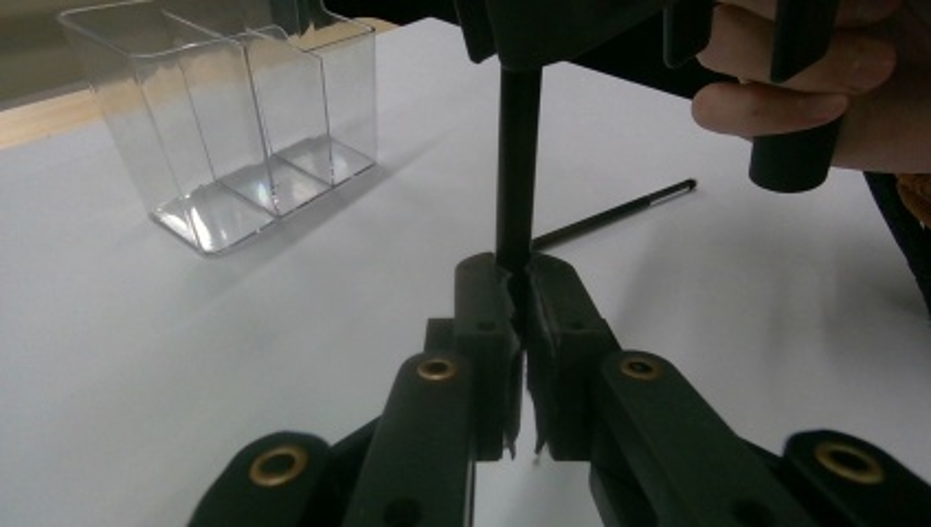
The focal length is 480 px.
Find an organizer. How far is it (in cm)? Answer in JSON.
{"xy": [231, 80], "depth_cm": 20.3}
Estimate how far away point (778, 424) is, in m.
0.201
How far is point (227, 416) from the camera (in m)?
0.180
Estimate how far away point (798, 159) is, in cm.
15.3
